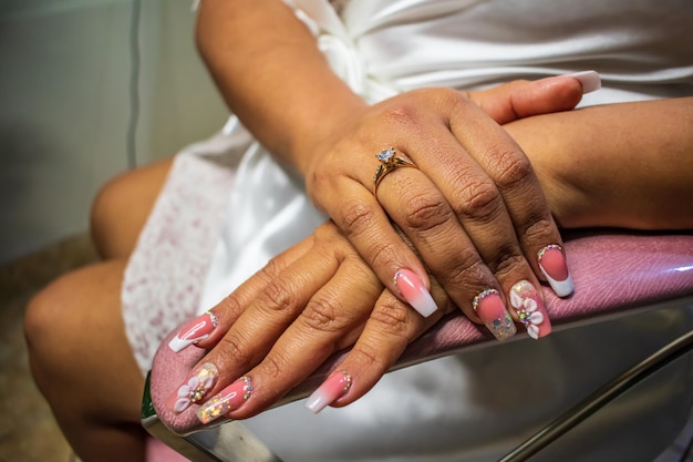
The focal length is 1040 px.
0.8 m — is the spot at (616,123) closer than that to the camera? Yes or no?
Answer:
Yes.
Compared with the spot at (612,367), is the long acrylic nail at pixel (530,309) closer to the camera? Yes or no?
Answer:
Yes.
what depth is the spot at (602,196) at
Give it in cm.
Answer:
Roughly 43.3 cm.
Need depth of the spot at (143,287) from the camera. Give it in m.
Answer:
Roughly 0.583 m.
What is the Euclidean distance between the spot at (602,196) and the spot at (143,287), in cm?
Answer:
Roughly 27.0 cm.
